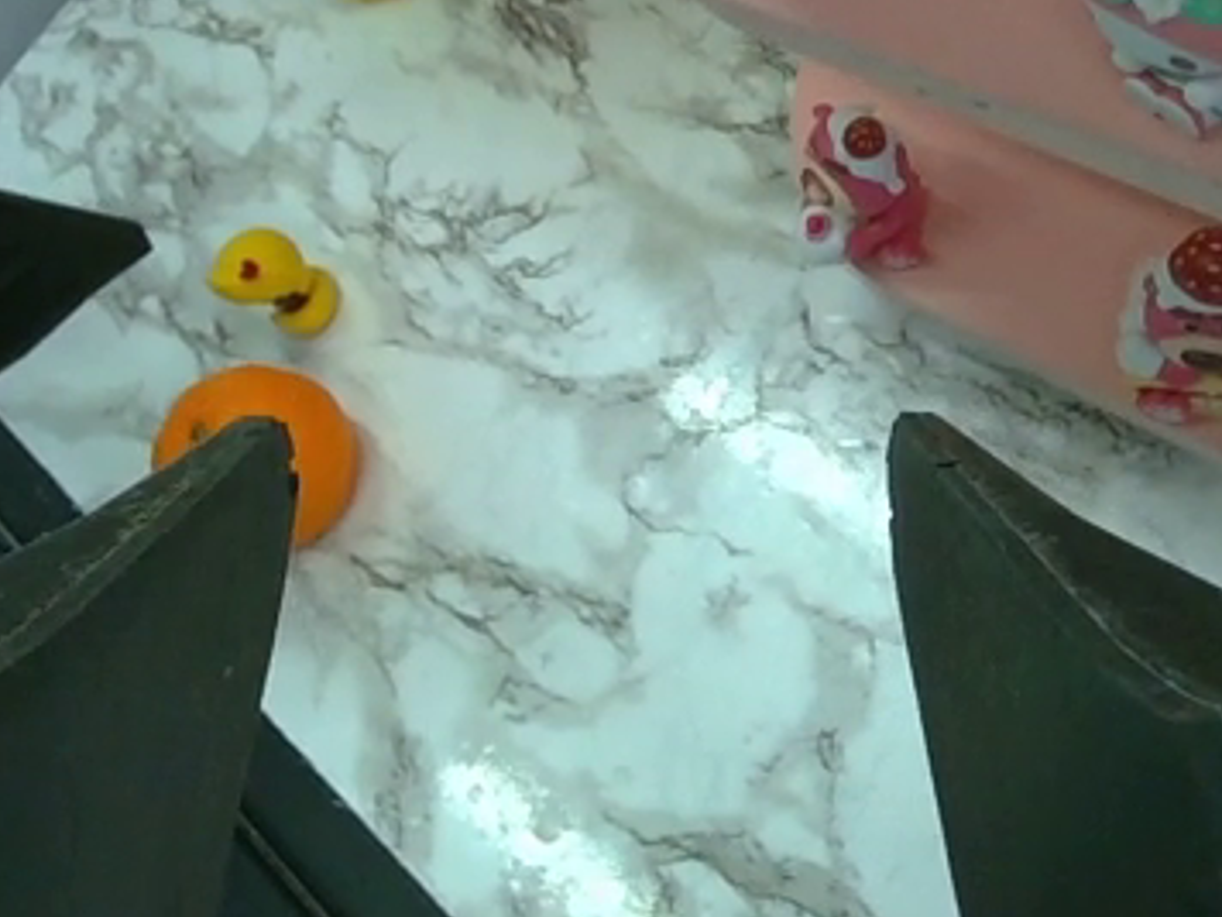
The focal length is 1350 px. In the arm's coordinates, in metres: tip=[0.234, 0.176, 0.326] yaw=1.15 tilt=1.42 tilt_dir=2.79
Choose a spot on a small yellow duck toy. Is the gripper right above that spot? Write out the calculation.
Small yellow duck toy: pixel (262, 266)
Going straight down, the gripper lands at: (1037, 819)
Gap right in the image ≈ -0.273 m
Gap up in the image ≈ 0.225 m
Image right, in the arm's axes = (cos(yaw), sin(yaw)) = (cos(1.15), sin(1.15)) = (0.408, 0.913)
Image up, in the arm's axes = (-sin(yaw), cos(yaw)) = (-0.913, 0.408)
Move = gap right · image right + gap up · image up = -0.273 · (0.408, 0.913) + 0.225 · (-0.913, 0.408) = (-0.317, -0.157) m
Goal = tip + move = (0.234, 0.176) + (-0.317, -0.157) = (-0.083, 0.019) m
Distance to move = √((-0.317)² + (-0.157)²) = 0.354 m
Lined up (within 0.02 m)? 0.354 ≥ 0.02, so no
